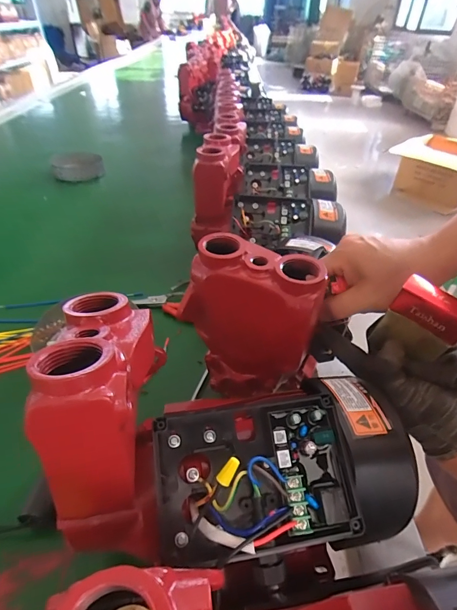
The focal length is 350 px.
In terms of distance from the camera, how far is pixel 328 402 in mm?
242

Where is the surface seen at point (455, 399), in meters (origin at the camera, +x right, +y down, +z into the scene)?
(0.197, 0.082, 0.299)

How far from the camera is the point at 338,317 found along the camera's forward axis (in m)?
0.353

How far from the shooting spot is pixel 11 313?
1.708 ft

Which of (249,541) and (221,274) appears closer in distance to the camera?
(249,541)

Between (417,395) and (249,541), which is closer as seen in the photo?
(249,541)

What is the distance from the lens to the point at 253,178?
66.9 cm

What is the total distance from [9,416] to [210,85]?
119.6cm

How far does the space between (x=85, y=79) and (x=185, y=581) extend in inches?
105.29

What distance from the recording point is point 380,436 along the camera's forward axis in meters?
0.244

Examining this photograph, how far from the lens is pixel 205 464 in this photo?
0.763ft

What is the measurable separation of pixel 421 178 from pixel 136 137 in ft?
7.048

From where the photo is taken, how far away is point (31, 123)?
127.9cm

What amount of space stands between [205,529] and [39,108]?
5.918 ft

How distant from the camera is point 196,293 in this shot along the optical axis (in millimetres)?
320

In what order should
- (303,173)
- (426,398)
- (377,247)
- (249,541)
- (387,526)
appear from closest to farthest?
(249,541) < (387,526) < (426,398) < (377,247) < (303,173)

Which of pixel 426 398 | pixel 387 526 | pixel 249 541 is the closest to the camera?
pixel 249 541

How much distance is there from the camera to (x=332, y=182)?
2.149 feet

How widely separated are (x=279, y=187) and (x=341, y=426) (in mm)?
514

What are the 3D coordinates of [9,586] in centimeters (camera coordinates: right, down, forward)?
(-17.6, 22.7, 28.1)

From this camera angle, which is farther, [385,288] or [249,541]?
[385,288]

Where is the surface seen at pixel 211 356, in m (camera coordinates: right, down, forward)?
(-0.018, 0.054, 0.365)

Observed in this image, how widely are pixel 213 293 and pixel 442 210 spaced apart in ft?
8.322
